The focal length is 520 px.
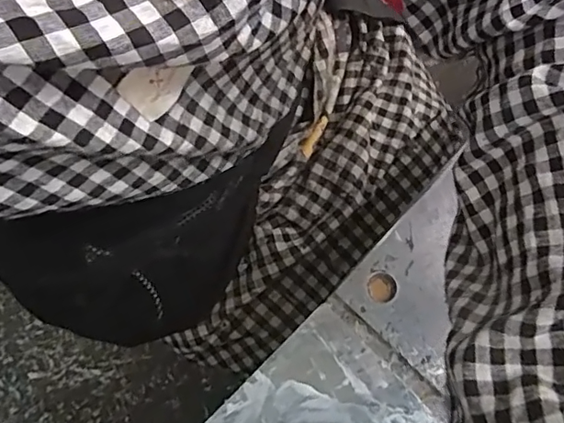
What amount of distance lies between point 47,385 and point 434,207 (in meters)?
0.922

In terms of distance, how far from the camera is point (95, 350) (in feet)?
3.475

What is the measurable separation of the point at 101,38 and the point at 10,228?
0.280 meters

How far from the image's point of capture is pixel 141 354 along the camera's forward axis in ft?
3.441

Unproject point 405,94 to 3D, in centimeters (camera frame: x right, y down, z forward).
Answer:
(11.6, -10.9, 46.2)

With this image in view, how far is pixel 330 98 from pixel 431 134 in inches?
4.48

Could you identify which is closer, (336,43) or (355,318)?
(355,318)

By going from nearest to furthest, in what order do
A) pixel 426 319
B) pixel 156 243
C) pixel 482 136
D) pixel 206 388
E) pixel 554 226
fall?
pixel 554 226 < pixel 482 136 < pixel 426 319 < pixel 156 243 < pixel 206 388

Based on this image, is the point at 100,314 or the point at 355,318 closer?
the point at 355,318

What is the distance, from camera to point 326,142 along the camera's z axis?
0.460 m

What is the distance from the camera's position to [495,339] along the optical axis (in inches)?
6.87

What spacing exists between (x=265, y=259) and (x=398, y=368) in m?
0.139

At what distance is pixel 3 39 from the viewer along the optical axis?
178 mm

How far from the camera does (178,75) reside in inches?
10.53

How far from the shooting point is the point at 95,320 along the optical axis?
446mm

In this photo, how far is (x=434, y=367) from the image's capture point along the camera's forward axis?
1.144 ft

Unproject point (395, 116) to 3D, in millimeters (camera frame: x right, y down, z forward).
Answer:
(105, -88, 461)

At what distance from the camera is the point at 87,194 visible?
0.969ft

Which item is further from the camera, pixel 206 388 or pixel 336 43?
pixel 206 388

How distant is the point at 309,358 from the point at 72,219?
0.201m

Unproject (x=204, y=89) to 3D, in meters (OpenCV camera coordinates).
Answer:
(-0.043, -0.070, 0.297)

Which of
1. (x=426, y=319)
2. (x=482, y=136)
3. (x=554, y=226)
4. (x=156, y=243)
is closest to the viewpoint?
(x=554, y=226)
